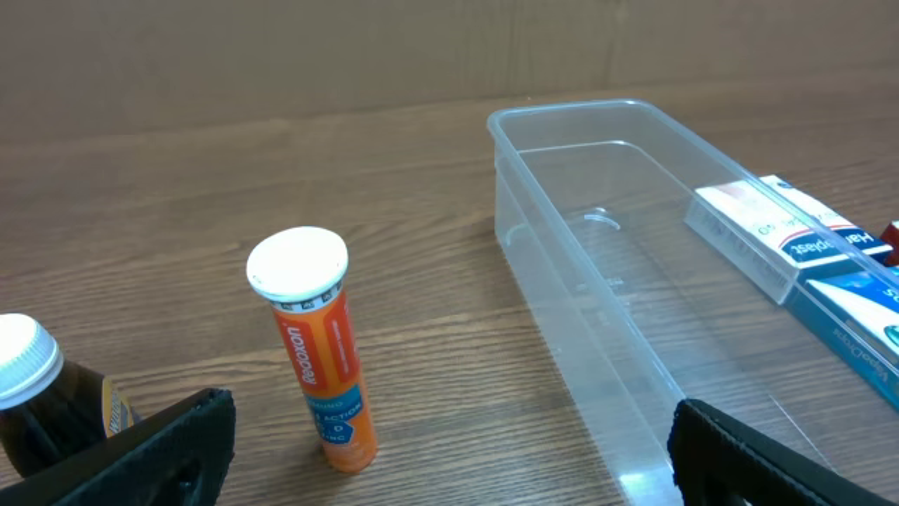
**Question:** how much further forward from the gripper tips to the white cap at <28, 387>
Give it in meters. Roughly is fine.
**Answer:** 0.05 m

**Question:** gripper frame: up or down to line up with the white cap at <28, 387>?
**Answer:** down

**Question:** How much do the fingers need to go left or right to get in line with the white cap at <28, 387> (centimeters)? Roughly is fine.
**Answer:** 15 cm to the left

